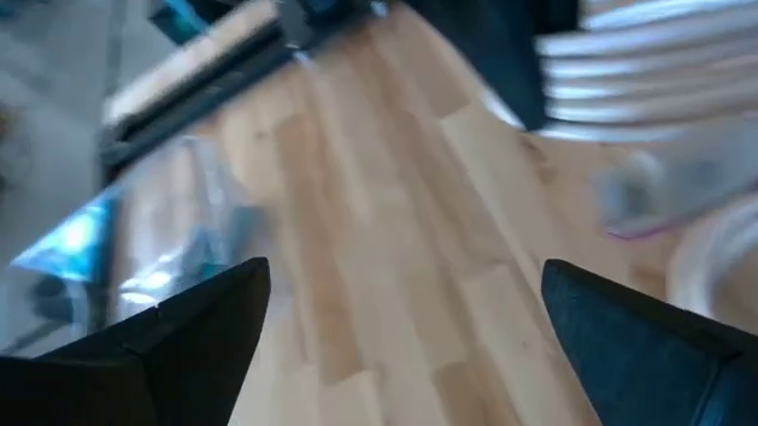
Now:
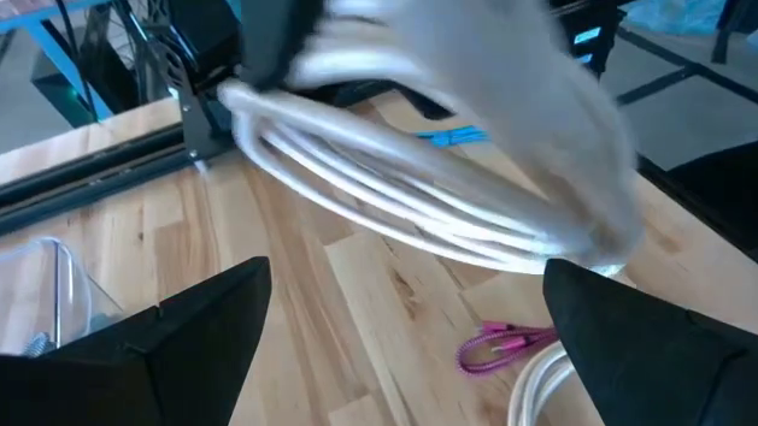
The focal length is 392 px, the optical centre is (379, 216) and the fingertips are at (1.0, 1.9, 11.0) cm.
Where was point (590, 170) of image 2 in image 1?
out of view
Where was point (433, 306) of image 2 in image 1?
[569, 170]
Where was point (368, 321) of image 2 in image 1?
[493, 189]
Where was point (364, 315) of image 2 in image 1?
[489, 183]
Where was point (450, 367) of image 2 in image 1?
[593, 231]
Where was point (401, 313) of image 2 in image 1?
[532, 180]
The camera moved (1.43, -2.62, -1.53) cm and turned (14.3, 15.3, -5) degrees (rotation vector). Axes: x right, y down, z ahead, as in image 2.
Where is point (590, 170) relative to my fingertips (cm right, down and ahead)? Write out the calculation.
Same point in image 1: out of view, so can't triangulate
Estimated depth ≈ 10.1 cm
Right of the camera = (x - centre x) × depth / focal length = (590 - 379) × 10.1 / 392 = 5.4 cm
Down from the camera = (y - centre y) × depth / focal length = (170 - 216) × 10.1 / 392 = -1.2 cm
From the fingertips = (right, down, depth) - fingertips = (5.4, -1.2, 10.1) - (1.0, 1.9, 11.0) = (4.4, -3.1, -0.9) cm
Would closing now pinch that exact spot? no
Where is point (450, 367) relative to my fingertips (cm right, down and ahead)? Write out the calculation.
Same point in image 1: (593, 231)
Lens distortion: small
Corrected for the turn = (593, 231) rotated by (-14.3, -15.3, 5) degrees = (472, 339)
Parallax in y = 339 - 367 = -28 px
Pixels from centre = 339 - 216 = 123 px
Depth = (focal length × move down - pixels from centre × move ahead) / parallax = (392 × (-2.62) - 123 × (-1.53)) / (-28) = (-1027.04 - (-188.19)) / (-28) = -838.85 / (-28) = 30.0 cm
Right of the camera = (x - centre x) × depth / focal length = (450 - 379) × 30.0 / 392 = 5.4 cm
Down from the camera = (y - centre y) × depth / focal length = (367 - 216) × 30.0 / 392 = 11.6 cm
From the fingertips = (right, down, depth) - fingertips = (5.4, 11.6, 30.0) - (1.0, 1.9, 11.0) = (4.4, 9.7, 19.0) cm
Would closing now pinch that exact spot? no
